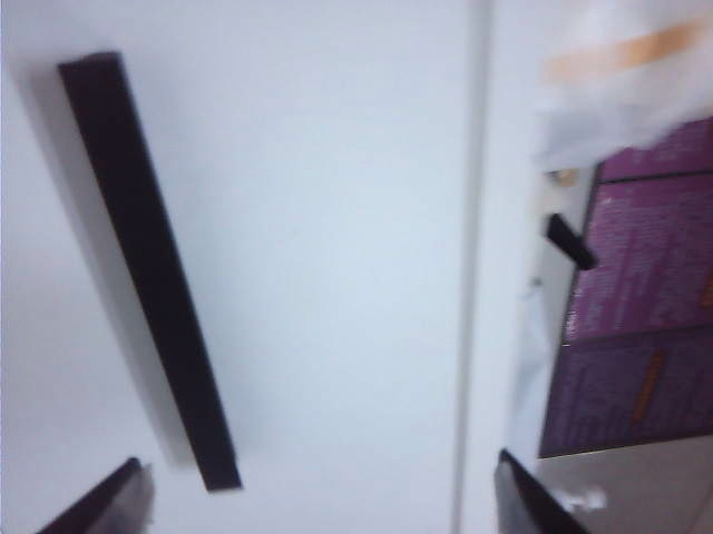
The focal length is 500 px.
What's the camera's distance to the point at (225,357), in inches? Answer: 6.8 inches
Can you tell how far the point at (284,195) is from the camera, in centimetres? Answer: 14.5 centimetres
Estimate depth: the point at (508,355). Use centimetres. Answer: 19.0 centimetres
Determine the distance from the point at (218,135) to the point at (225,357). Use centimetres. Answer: 7.7 centimetres
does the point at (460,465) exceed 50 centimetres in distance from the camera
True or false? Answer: false
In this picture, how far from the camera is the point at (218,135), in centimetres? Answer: 13.5 centimetres
